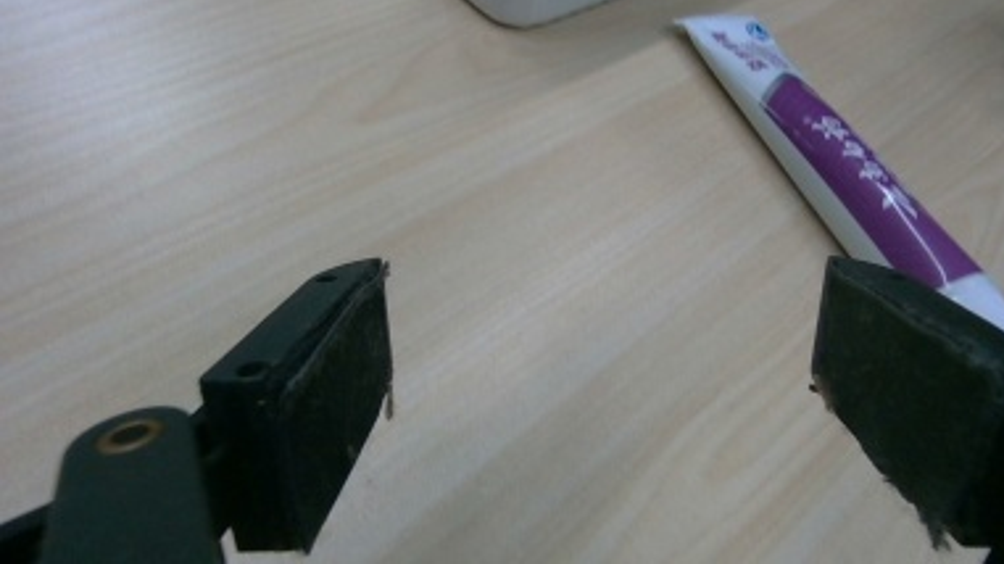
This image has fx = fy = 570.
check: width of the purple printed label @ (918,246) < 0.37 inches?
No
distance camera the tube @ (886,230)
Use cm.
20.1 centimeters
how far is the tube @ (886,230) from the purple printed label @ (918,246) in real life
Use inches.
0.4 inches
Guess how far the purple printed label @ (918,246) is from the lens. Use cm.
19.4 centimeters
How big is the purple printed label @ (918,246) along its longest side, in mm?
101 millimeters
